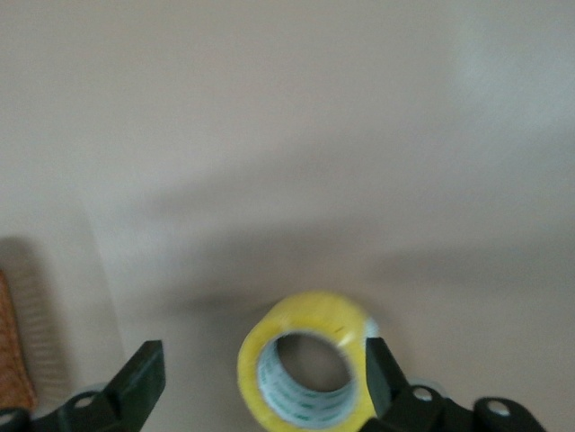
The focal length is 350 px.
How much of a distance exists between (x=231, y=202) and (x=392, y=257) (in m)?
0.15

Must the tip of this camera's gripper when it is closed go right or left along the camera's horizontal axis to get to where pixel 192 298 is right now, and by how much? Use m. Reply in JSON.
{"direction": "left", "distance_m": 0.083}

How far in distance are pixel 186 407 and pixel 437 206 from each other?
1.011 ft

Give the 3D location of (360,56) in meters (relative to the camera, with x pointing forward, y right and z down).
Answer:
(0.274, 0.056, -0.128)

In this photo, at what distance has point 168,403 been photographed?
0.35m

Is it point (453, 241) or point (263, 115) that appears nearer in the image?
point (453, 241)

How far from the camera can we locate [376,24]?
0.27 meters

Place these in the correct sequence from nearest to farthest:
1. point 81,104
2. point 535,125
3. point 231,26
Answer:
point 535,125 → point 231,26 → point 81,104

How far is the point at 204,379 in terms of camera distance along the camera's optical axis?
0.34 meters

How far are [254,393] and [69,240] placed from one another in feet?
0.83

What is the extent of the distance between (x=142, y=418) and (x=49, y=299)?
334 millimetres

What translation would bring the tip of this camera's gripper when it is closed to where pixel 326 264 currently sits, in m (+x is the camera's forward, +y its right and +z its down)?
(0.132, 0.042, -0.020)

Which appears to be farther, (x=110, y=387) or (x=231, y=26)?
(x=231, y=26)

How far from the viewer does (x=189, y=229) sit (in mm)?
330

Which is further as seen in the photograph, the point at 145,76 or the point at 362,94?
the point at 145,76

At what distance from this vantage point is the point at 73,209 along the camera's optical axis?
36.5 cm

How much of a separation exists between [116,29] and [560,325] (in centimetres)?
45.7

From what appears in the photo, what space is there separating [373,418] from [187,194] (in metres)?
0.28

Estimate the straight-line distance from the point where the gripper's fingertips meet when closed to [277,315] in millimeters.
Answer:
108

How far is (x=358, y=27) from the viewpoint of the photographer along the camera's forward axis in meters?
0.27

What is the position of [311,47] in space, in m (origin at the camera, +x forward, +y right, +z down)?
(0.283, 0.018, -0.139)

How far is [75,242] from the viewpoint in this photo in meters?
0.37

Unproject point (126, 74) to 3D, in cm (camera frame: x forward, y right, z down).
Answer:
(33.4, -15.8, -13.9)

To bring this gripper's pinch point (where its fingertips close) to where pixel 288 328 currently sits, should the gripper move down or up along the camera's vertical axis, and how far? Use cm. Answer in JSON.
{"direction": "down", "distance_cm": 2.5}

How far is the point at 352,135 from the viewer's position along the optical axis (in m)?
0.28

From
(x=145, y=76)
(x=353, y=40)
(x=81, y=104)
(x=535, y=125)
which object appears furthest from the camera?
(x=81, y=104)

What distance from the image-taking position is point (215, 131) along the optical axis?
31.4 centimetres
